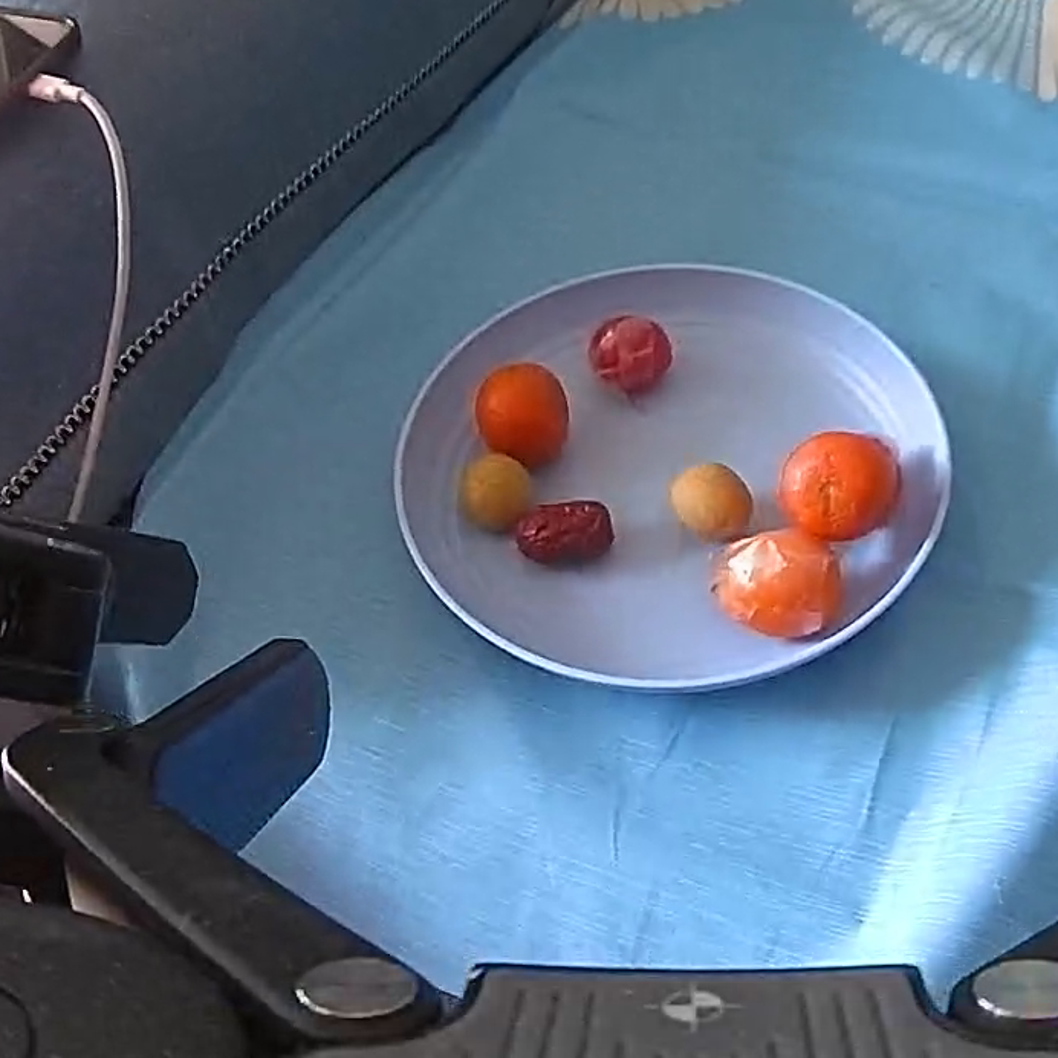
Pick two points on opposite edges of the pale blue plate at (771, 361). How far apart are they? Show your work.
True size ≈ 19.1 cm
Opposite edges: (395, 479), (948, 479)
Size in the image = 948 - 395 = 553 px
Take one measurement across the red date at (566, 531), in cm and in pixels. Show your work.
True size ≈ 3.3 cm
Opposite edges: (514, 535), (611, 529)
Size in the image = √((611 - 514)² + (535 - 529)²) = 97 px
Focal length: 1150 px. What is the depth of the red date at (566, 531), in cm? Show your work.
Depth = focal length × true size / size in the image = 1150 × 3.3 / 97 = 39.1 cm
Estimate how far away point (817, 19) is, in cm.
65.0
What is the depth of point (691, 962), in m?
0.296
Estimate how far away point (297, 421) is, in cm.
42.4
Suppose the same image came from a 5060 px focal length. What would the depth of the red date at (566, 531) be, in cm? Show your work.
Depth = focal length × true size / size in the image = 5060 × 3.3 / 97 = 172.1 cm
